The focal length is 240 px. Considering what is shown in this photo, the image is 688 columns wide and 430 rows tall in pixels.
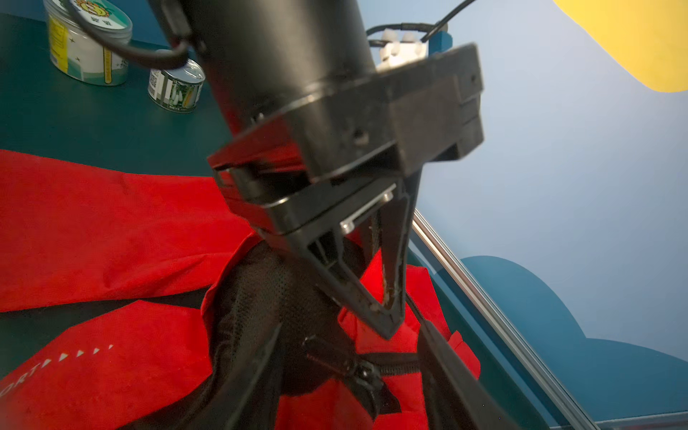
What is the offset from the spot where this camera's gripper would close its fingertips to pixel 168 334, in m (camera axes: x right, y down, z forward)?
(-0.159, 0.065, 0.122)

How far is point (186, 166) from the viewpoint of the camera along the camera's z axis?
1.241 ft

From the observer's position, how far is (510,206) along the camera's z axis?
501 millimetres

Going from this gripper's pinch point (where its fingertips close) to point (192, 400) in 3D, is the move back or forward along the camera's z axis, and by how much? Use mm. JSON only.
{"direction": "forward", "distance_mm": 102}

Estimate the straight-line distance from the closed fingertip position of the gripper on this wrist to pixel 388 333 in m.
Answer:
0.034

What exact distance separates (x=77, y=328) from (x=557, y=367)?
79.5cm

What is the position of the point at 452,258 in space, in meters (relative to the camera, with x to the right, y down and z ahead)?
(0.240, 0.128, 0.546)

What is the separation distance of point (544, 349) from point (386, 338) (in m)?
0.638

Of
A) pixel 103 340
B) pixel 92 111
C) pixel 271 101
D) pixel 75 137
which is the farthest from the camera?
pixel 92 111

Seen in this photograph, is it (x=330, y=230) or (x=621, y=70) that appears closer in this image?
(x=330, y=230)

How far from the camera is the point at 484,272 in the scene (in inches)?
22.11

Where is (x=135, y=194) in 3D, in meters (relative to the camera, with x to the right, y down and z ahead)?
(-0.267, -0.004, 0.304)

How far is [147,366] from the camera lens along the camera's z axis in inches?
7.77

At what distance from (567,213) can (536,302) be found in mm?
196

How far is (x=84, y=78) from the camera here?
349 mm

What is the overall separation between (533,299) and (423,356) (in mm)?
592

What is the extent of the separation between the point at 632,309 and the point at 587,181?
23.6cm

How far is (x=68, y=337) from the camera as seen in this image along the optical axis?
192 millimetres

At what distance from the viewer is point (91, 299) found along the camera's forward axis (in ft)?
0.721

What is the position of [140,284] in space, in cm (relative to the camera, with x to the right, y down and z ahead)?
(-20.3, 8.0, 23.7)

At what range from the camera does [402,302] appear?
0.405 feet

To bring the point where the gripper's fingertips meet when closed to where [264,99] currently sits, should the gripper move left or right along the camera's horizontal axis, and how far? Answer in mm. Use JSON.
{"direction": "left", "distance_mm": 22}

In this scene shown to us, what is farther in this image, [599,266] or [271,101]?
[599,266]

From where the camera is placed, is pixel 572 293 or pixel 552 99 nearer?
pixel 552 99

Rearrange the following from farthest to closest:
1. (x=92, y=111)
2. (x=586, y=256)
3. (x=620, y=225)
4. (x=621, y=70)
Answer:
1. (x=586, y=256)
2. (x=620, y=225)
3. (x=621, y=70)
4. (x=92, y=111)

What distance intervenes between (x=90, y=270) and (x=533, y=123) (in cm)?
65.9

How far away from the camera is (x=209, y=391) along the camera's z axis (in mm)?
200
